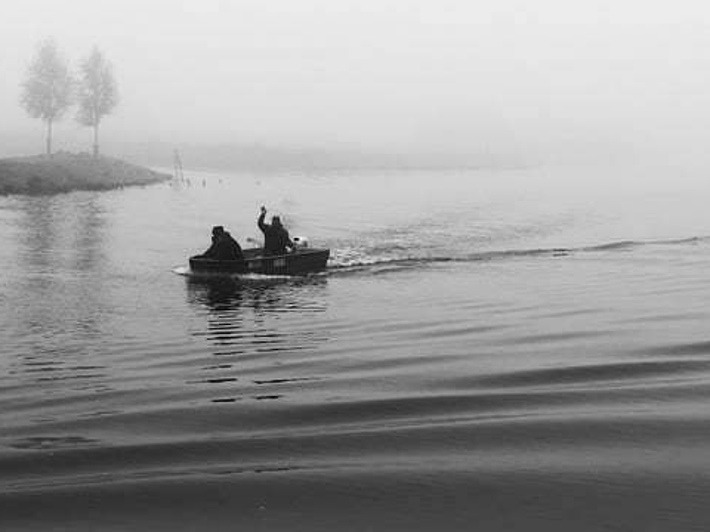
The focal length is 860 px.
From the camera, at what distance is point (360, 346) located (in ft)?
58.1

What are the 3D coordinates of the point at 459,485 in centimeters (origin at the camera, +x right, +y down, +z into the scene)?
(111, 235, 922)

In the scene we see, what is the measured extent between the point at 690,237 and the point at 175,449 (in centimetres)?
4062

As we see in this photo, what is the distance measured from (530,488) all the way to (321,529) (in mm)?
2370

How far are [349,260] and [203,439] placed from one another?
25.7 meters

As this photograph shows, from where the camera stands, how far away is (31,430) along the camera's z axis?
37.2 ft

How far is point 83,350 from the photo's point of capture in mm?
17338

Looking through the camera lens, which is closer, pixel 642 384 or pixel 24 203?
pixel 642 384

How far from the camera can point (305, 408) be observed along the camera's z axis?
12402mm

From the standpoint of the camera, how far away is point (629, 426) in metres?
11.1

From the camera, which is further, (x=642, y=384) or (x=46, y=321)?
(x=46, y=321)

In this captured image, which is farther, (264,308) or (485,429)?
(264,308)

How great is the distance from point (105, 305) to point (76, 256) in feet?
46.6

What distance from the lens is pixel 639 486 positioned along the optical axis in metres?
9.02

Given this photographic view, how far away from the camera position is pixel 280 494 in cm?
900

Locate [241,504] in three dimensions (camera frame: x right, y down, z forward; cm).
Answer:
(-115, 242, 872)

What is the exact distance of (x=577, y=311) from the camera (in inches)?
868

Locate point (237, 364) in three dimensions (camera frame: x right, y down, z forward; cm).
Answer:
(-219, 183, 1605)

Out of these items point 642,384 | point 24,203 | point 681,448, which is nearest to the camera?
point 681,448

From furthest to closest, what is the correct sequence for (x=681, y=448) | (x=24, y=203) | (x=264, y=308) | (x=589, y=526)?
(x=24, y=203) → (x=264, y=308) → (x=681, y=448) → (x=589, y=526)

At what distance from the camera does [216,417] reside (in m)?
12.0

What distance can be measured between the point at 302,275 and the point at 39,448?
70.4 ft

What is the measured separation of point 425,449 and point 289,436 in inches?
71.7
